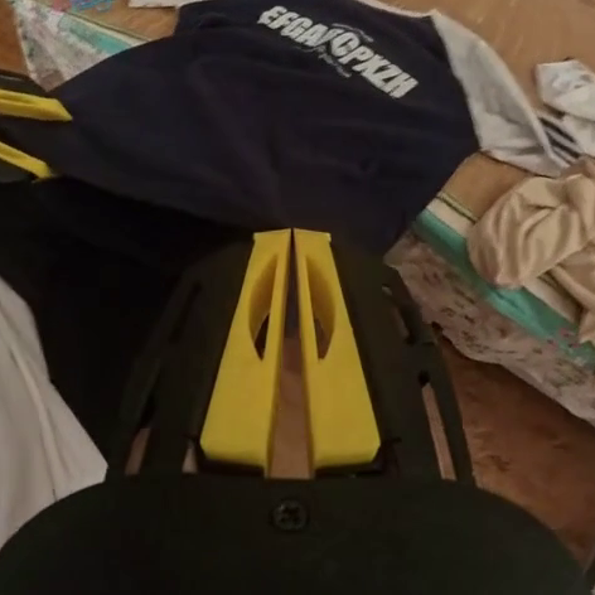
The camera is separated from the bed at x=545, y=0 by 59.1 cm.
The camera is separated from the spot at pixel x=259, y=168 by 33.9 cm.
The camera is separated from the spot at pixel x=24, y=469 by 16.7 cm.
The camera is separated from the spot at pixel x=354, y=463 by 6.4 cm.
The camera is separated from the spot at pixel x=62, y=363 by 23.3 cm.
The camera is separated from the spot at pixel x=208, y=106 by 34.4 cm.
The depth of the spot at pixel x=429, y=196 is 40.3 cm.
From where the picture was taken, the spot at pixel x=372, y=430 is about 6.7 cm away.
